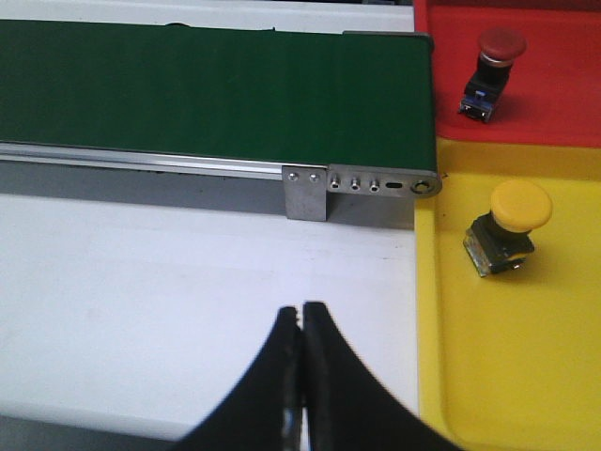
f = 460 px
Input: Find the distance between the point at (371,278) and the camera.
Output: around 356 millimetres
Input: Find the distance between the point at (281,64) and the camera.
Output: around 392 millimetres
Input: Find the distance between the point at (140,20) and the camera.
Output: around 555 millimetres
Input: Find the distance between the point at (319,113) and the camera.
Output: around 359 millimetres
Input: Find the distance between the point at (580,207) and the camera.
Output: around 381 millimetres
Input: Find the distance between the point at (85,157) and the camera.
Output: around 352 millimetres
